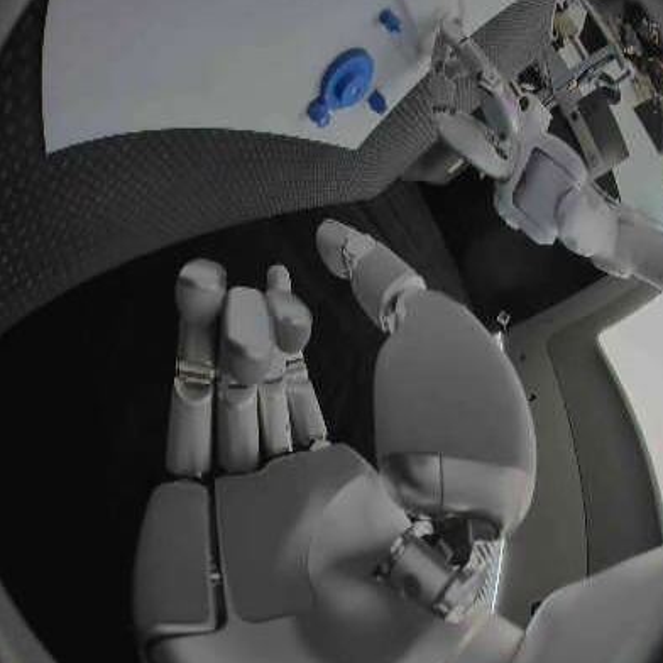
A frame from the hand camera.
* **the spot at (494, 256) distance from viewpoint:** 2799 millimeters
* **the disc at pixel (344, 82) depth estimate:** 165 millimeters
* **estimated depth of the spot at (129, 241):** 171 millimeters
